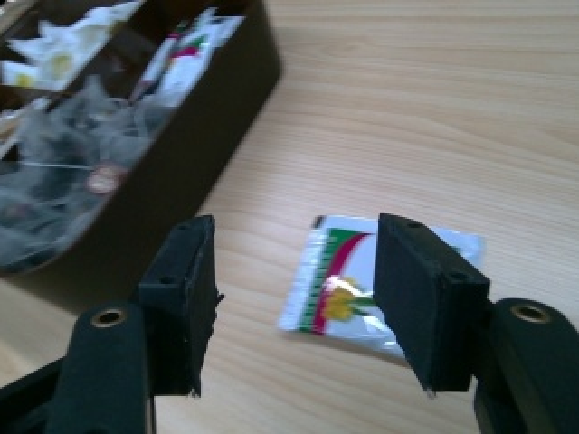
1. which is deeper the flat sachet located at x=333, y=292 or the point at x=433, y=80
the point at x=433, y=80
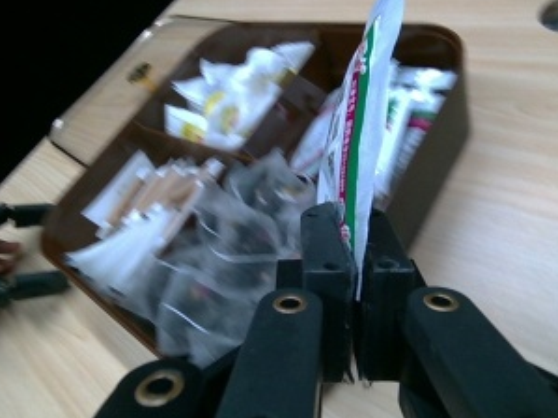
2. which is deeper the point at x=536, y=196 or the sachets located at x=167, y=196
the sachets located at x=167, y=196
